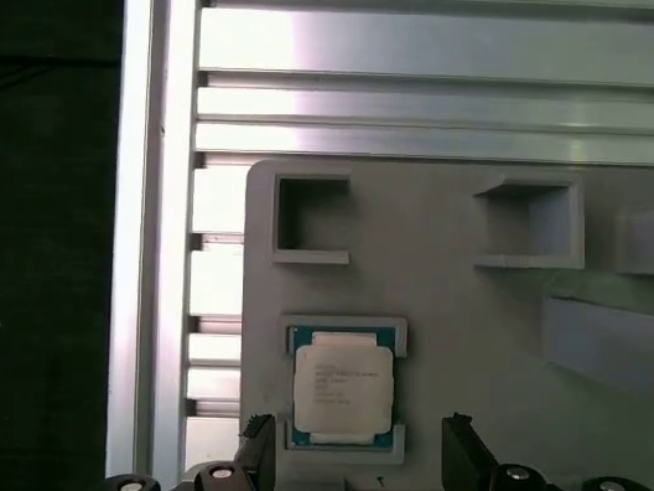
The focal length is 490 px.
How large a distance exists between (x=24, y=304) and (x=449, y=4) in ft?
3.715

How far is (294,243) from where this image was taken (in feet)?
0.761

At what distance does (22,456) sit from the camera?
3.498 feet

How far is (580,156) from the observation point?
239 mm

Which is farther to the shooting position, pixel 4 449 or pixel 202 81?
pixel 4 449

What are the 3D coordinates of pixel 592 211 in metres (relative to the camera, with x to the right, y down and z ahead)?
(0.127, -0.016, 0.233)

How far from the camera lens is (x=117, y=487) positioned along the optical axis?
10.1 cm

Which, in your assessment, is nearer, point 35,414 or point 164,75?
point 164,75

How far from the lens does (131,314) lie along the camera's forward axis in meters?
0.236

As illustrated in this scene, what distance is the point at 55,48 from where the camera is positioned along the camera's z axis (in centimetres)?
108.2

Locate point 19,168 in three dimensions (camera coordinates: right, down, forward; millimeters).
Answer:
(-683, -172, 1080)

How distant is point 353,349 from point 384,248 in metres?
0.049

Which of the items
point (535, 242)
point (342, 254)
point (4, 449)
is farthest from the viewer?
point (4, 449)

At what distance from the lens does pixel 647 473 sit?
231 mm

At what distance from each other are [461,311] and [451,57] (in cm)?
12.4

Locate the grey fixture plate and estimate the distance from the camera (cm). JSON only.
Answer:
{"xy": [430, 306], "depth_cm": 23.1}

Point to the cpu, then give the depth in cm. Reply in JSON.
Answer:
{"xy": [343, 389], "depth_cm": 21.5}

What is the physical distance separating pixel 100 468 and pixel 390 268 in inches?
43.08

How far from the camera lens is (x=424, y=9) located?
0.243 metres
